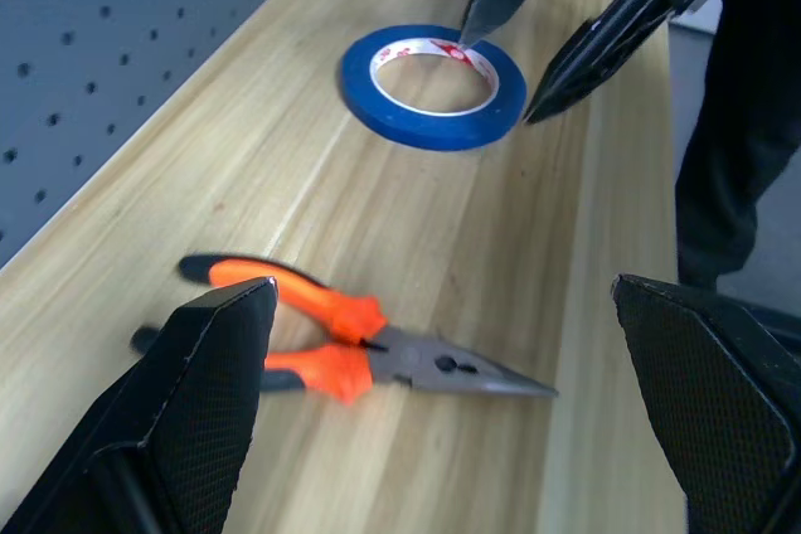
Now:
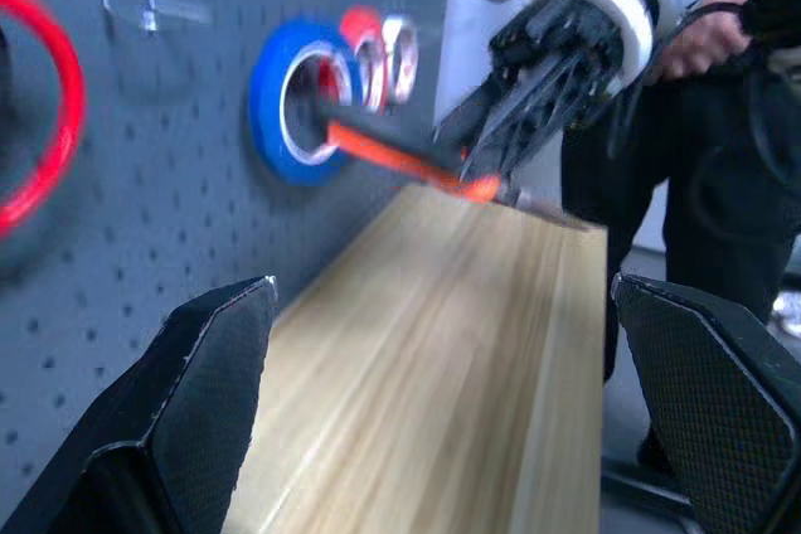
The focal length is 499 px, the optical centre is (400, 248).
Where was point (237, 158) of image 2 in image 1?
out of view
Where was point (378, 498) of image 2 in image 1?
[319, 445]
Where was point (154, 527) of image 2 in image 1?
on the gripper
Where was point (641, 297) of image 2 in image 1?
on the gripper
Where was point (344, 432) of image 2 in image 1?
hidden
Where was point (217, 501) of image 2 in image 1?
on the gripper
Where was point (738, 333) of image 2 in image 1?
on the gripper
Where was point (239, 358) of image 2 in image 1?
on the gripper
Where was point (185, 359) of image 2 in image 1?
on the gripper
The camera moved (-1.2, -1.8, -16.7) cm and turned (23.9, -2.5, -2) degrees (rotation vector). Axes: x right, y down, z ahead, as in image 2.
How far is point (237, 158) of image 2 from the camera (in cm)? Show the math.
In image 1: out of view, so can't triangulate
Estimated depth: about 31.7 cm
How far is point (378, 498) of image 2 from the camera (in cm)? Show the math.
In image 1: (319, 445)
Lens distortion: small
Without the rotation = (319, 445) rotated by (-23.9, 2.5, 2) degrees = (306, 747)
Parallax in y = 747 - 498 = 249 px
Pixels from centre = 747 - 248 = 499 px
Depth = (focal length * move down - pixels from centre * move ahead) / parallax = (499 * (-1.8) - 499 * (-16.7)) / 249 = (-898.2 - (-8333.3)) / 249 = 7435.1 / 249 = 29.9 cm
